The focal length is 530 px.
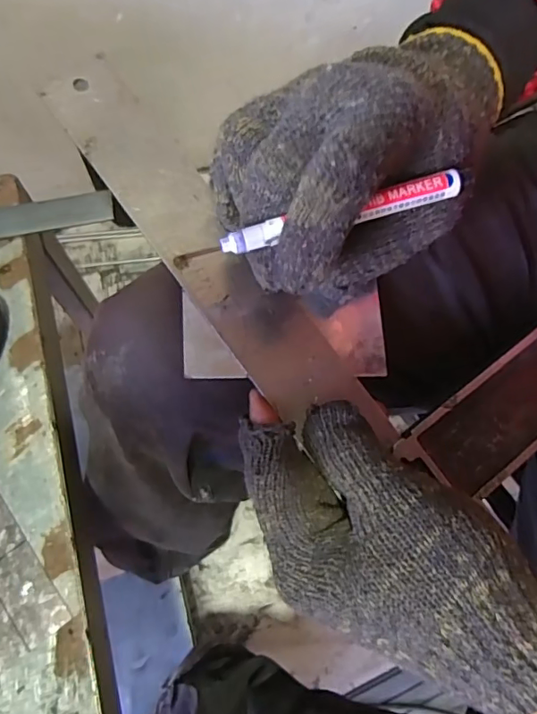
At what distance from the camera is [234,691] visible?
0.53 metres

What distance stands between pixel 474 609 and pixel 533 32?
272 millimetres

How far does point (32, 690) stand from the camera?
0.29 metres

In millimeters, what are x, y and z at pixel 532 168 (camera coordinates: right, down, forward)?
(159, -113, 334)

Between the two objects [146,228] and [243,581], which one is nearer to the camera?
[146,228]

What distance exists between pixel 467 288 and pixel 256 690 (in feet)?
1.52

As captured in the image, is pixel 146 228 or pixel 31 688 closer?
pixel 146 228

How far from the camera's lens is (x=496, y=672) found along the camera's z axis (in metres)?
0.18

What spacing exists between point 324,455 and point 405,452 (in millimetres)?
44

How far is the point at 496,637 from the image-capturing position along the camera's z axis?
0.596 ft

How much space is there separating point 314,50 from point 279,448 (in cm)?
84.2

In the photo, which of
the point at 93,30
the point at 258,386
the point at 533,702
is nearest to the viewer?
the point at 533,702

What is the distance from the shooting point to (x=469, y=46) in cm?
26.2

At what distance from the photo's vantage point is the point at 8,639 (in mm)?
298

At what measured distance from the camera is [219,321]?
0.26 metres

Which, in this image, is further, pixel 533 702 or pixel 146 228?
pixel 146 228

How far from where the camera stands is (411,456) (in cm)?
25.1

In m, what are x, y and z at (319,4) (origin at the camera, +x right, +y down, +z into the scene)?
(0.073, -0.521, 0.813)

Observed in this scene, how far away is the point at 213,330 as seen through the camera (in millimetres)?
254

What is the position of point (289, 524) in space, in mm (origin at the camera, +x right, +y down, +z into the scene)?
(8, 69, 214)

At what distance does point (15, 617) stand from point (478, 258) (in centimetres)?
34.2

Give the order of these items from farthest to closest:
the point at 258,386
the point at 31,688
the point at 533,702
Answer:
the point at 31,688
the point at 258,386
the point at 533,702

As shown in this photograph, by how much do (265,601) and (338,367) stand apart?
2.157 feet
